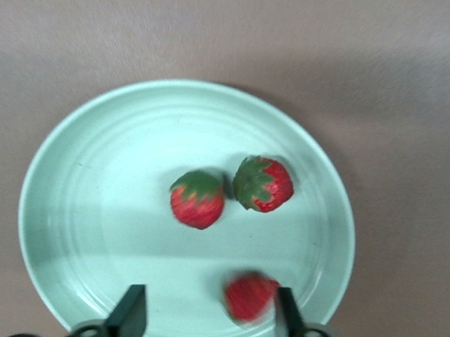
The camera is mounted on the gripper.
Input: Which horizontal and vertical shift centers the end effector on the small red strawberry at pixel 262,184?
A: 27 mm left, 61 mm up
B: 27 mm left, 61 mm down
C: 27 mm right, 61 mm up
D: 27 mm right, 61 mm down
Output: C: 27 mm right, 61 mm up
Input: Project the fingertip-to-round shallow plate at pixel 99,230 vector onto the approach axis: how long is it?
A: 59 mm
B: 31 mm
Output: A: 59 mm
Input: how much left or right till im lined up with the round shallow plate at pixel 99,230
A: 76 mm right
B: 76 mm left
Output: B: 76 mm left
Input: How far is the small red strawberry at pixel 262,184 from me, looking through this camera?
A: 180 mm
B: 397 mm
C: 267 mm
Output: A: 180 mm
